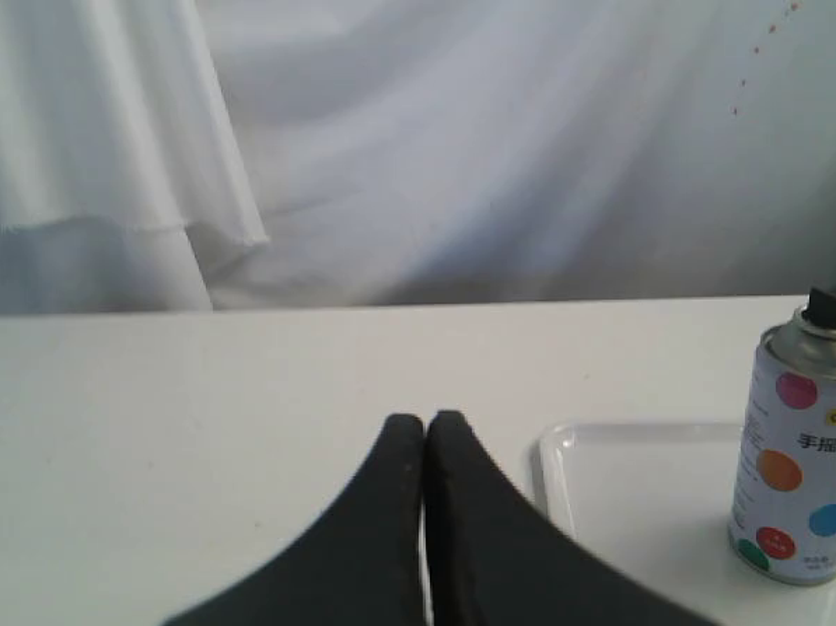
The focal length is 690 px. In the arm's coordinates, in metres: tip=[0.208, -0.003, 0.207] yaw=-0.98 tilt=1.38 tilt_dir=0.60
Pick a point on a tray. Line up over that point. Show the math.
Tray: at (639, 493)
Spot straight below the gripper: below the image
Offset right in the image: about 0.128 m
Offset up in the image: about 0.237 m
Image right, in the arm's axes = (cos(yaw), sin(yaw)) = (cos(-0.98), sin(-0.98)) = (0.557, -0.830)
Image up, in the arm's axes = (-sin(yaw), cos(yaw)) = (0.830, 0.557)
Move = offset right * image right + offset up * image up = 0.128 * (0.557, -0.830) + 0.237 * (0.830, 0.557) = (0.268, 0.026) m
Goal = tip + move = (0.208, -0.003) + (0.268, 0.026) = (0.476, 0.023) m
Length of the move = sqrt(0.268^2 + 0.026^2) = 0.269 m
Already lined up (within 0.02 m)? 0.269 >= 0.02, so no
